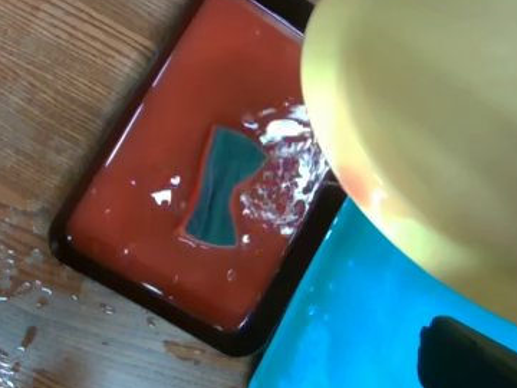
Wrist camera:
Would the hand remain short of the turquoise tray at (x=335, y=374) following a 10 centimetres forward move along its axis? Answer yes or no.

Yes

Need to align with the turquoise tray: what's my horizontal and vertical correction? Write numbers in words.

Twelve centimetres right, twenty-six centimetres down

